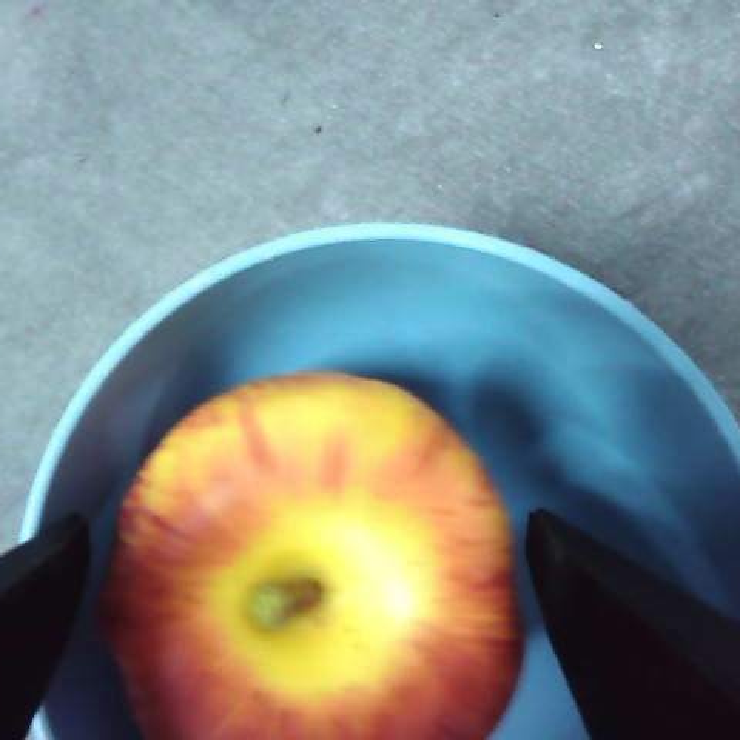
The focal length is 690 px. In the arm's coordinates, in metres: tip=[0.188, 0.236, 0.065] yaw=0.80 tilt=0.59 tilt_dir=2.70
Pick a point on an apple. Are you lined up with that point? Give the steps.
Apple: pixel (312, 585)
Spot straight below the gripper: (313, 534)
Error right in the picture: about 0.004 m
Error up in the picture: about -0.006 m
Picture right, in the arm's axes = (cos(yaw), sin(yaw)) = (cos(0.80), sin(0.80)) = (0.697, 0.717)
Picture up, in the arm's axes = (-sin(yaw), cos(yaw)) = (-0.717, 0.697)
Move = error right * picture right + error up * picture up = 0.004 * (0.697, 0.717) + (-0.006) * (-0.717, 0.697) = (0.007, -0.001) m
Target = tip + move = (0.188, 0.236) + (0.007, -0.001) = (0.195, 0.235) m
Distance to move = sqrt(0.007^2 + (-0.001)^2) = 0.007 m
Lined up (within 0.02 m)? 0.007 < 0.02, so yes
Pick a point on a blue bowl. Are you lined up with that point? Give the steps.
Blue bowl: pixel (595, 424)
Spot straight below the gripper: (313, 534)
Error right in the picture: about 0.052 m
Error up in the picture: about 0.021 m
Picture right, in the arm's axes = (cos(yaw), sin(yaw)) = (cos(0.80), sin(0.80)) = (0.697, 0.717)
Picture up, in the arm's axes = (-sin(yaw), cos(yaw)) = (-0.717, 0.697)
Move = error right * picture right + error up * picture up = 0.052 * (0.697, 0.717) + 0.021 * (-0.717, 0.697) = (0.021, 0.052) m
Target = tip + move = (0.188, 0.236) + (0.021, 0.052) = (0.209, 0.288) m
Distance to move = sqrt(0.021^2 + 0.052^2) = 0.056 m
Lined up (within 0.02 m)? 0.056 >= 0.02, so no
